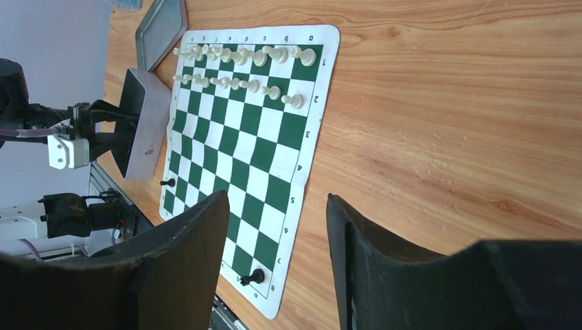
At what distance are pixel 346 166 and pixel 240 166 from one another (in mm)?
160

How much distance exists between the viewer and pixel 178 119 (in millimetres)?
512

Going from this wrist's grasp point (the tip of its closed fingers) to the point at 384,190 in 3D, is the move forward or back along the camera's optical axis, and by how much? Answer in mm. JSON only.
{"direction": "forward", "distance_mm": 105}

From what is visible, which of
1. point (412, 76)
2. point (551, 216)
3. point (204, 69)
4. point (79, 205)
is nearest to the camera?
point (551, 216)

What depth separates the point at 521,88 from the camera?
7.50 inches

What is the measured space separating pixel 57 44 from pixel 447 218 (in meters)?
0.958

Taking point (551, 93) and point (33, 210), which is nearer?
point (551, 93)

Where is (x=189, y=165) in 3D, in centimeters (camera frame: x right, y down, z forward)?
(-16.1, 0.3, 48.2)

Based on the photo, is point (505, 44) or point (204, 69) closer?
point (505, 44)

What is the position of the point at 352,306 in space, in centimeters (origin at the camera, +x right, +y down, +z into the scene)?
(1.9, 4.2, 8.6)

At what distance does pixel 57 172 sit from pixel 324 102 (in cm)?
90.3

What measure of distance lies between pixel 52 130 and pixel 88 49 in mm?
537

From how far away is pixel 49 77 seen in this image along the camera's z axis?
0.760 m

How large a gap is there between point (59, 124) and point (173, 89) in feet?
0.585

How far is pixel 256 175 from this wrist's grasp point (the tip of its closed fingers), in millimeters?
220

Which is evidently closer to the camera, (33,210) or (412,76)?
(412,76)

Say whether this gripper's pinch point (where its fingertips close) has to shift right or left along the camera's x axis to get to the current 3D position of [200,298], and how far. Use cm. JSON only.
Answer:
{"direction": "left", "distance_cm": 2.4}

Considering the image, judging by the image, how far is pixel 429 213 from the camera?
229mm

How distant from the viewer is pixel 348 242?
89 millimetres

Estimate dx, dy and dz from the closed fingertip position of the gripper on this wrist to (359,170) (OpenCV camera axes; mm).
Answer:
(72, -12, 122)

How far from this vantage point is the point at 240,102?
391 mm

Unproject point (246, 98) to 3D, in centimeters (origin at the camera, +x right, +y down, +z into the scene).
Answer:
(-5.5, -8.4, 38.4)

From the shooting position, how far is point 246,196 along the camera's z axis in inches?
15.05

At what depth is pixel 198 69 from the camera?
46.8 centimetres

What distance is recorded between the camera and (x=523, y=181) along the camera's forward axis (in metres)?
0.190

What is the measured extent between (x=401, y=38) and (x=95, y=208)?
0.696 metres

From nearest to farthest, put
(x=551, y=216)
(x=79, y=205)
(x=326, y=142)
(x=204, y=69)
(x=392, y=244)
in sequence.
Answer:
1. (x=392, y=244)
2. (x=551, y=216)
3. (x=326, y=142)
4. (x=204, y=69)
5. (x=79, y=205)
